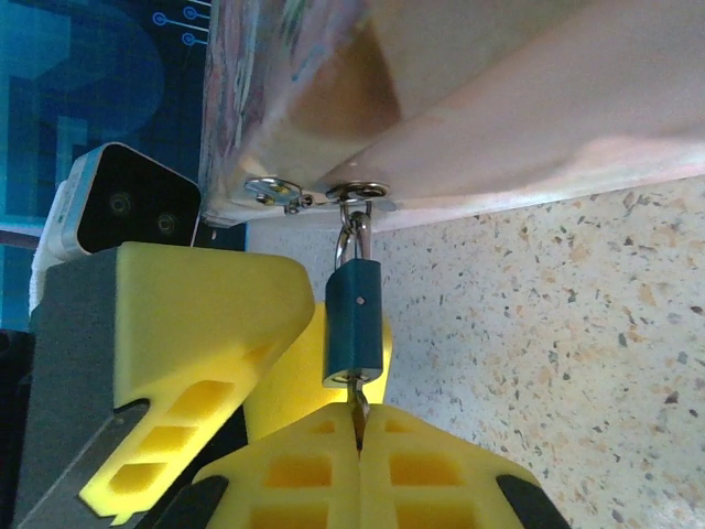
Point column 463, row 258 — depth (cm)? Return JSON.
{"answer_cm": 15.6}
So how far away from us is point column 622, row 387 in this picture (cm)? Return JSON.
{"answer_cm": 9.9}
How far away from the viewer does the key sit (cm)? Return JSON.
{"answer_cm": 8.6}
